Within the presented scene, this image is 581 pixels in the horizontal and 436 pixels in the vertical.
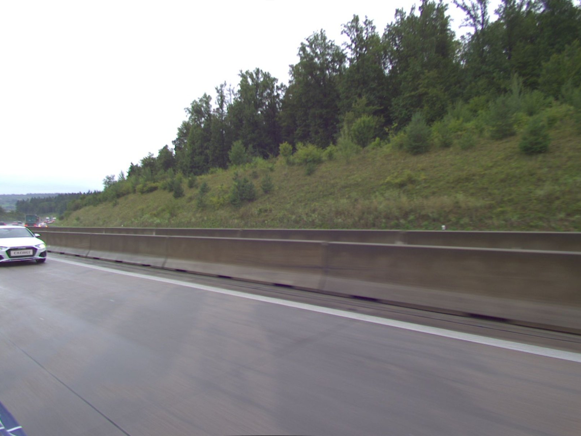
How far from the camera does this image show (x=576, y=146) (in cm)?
2980

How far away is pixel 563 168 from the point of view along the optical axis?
28148 millimetres

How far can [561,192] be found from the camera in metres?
25.7

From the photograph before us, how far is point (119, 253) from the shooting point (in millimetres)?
13184

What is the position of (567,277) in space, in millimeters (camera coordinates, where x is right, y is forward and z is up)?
(3654, 4989, -756)

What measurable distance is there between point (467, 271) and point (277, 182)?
148ft

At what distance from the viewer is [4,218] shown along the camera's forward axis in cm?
1433

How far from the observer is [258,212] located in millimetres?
43456

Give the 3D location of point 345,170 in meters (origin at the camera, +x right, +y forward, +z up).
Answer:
(6.66, 44.23, 5.61)

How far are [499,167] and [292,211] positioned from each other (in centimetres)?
1969

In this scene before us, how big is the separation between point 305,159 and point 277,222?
13967 millimetres

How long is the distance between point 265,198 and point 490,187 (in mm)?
25958

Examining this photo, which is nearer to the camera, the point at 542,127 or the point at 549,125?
the point at 542,127

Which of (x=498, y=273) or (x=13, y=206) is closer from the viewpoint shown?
(x=498, y=273)

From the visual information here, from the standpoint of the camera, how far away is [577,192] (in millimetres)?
25237

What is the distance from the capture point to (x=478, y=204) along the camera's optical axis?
88.9 ft

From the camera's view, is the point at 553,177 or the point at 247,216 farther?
the point at 247,216

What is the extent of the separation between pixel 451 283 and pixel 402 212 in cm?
2680

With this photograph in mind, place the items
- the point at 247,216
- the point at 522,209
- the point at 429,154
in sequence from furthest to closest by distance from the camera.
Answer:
1. the point at 247,216
2. the point at 429,154
3. the point at 522,209

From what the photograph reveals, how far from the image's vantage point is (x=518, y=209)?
25972 mm

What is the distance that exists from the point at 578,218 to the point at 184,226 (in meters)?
43.5

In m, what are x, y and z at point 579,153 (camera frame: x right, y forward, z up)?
(22.22, 29.07, 4.81)

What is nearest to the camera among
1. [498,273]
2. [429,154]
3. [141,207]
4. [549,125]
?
[498,273]
